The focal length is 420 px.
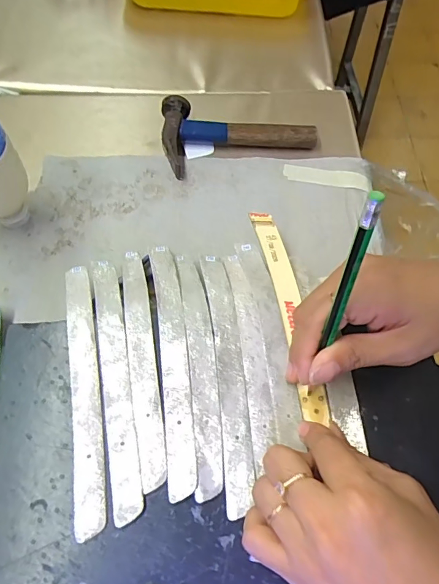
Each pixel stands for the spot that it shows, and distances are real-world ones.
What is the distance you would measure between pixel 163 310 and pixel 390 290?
0.511 feet

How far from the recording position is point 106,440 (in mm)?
270

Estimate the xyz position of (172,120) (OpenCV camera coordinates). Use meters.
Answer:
(-0.047, -0.172, 0.426)

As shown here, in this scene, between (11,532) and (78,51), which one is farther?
(78,51)

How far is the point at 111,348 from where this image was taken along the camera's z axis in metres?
0.296

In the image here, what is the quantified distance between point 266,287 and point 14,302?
0.701 feet

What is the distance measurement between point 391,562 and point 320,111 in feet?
1.417

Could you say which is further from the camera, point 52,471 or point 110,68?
point 110,68

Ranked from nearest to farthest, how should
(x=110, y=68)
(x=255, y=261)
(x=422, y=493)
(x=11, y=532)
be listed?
(x=422, y=493), (x=11, y=532), (x=255, y=261), (x=110, y=68)

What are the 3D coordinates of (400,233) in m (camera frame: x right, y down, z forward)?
(0.256, -0.083, 0.599)

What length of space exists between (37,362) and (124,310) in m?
0.069

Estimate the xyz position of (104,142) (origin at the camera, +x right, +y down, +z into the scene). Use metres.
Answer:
(-0.119, -0.155, 0.441)

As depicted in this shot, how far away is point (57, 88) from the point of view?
0.481 meters

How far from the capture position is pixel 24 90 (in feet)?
1.552

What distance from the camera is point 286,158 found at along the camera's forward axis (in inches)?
17.22

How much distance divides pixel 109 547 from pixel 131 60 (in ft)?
1.650

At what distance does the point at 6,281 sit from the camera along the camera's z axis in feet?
1.210

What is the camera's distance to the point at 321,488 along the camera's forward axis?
211 millimetres

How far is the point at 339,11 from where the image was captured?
3.215 ft

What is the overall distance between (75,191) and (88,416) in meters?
0.233

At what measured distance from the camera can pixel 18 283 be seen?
36.9 centimetres

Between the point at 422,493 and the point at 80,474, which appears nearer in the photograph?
the point at 422,493

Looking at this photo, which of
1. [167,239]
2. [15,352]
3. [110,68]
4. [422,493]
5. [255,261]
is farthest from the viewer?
[110,68]
